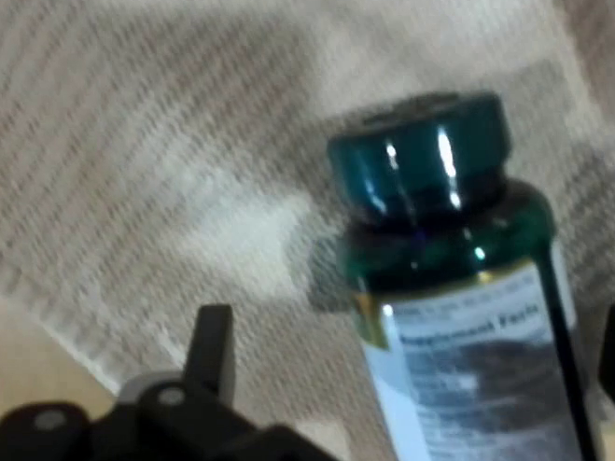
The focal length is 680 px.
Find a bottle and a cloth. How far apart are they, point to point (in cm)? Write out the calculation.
Bottle: at (451, 251), depth ≈ 14.5 cm
Cloth: at (115, 74), depth ≈ 17.7 cm
Offset across the image ≈ 9.2 cm
Depth offset = 17.7 - 14.5 = 3.2 cm
Distance = sqrt(offset across the image^2 + depth offset^2) = sqrt(9.2^2 + 3.2^2) = 9.7 cm
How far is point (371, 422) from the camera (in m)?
0.205
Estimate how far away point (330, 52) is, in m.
0.175
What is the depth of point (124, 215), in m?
0.191
